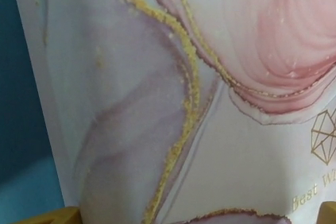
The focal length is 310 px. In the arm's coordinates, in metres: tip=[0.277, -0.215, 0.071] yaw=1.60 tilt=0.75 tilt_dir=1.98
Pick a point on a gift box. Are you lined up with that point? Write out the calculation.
Gift box: pixel (209, 99)
Where the gripper would land if lowered vertically: (200, 217)
Offset right in the image ~ -0.013 m (measured parallel to the ground, though from here the point appears right of the landing spot)
Offset up in the image ~ 0.040 m
Image right, in the arm's axes = (cos(yaw), sin(yaw)) = (cos(1.60), sin(1.60)) = (-0.029, 1.000)
Image up, in the arm's axes = (-sin(yaw), cos(yaw)) = (-1.000, -0.029)
Move = offset right * image right + offset up * image up = -0.013 * (-0.029, 1.000) + 0.040 * (-1.000, -0.029) = (-0.040, -0.014) m
Goal = tip + move = (0.277, -0.215) + (-0.040, -0.014) = (0.237, -0.229) m
Length of the move = sqrt((-0.040)**2 + (-0.014)**2) = 0.042 m
Lined up (within 0.02 m)? 0.042 >= 0.02, so no
